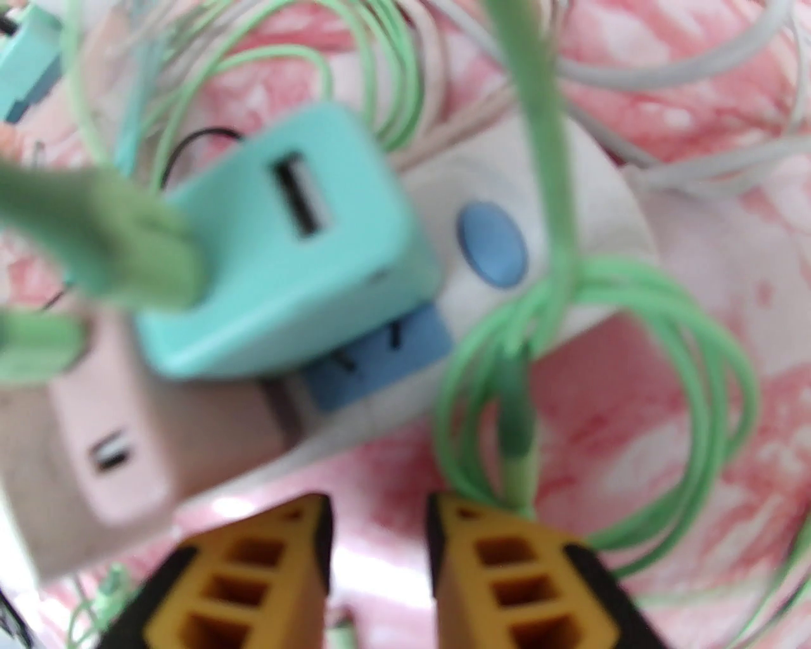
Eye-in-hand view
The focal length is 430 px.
Query: The pink plug near column 95, row 431 lands on which side, left or right, if the image is flipped top-to-bottom?
Result: Left
Query: When the wrist drifts left in the image from above the teal plug near column 284, row 254, is it going away from or toward the socket strip near column 588, row 191?
Result: Away from
Query: Once the image is turned upside down by a half-turn rotation, is the pink plug near column 95, row 431 on the right or left of the socket strip near column 588, row 191?
Result: Right
